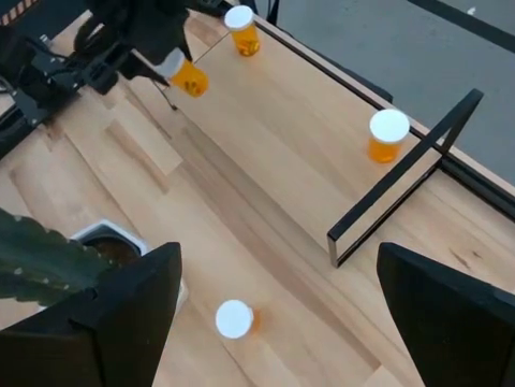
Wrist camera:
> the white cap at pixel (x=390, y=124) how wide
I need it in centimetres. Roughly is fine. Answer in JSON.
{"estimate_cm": 4}
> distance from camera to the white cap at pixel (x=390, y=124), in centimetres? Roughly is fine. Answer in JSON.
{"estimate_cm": 41}
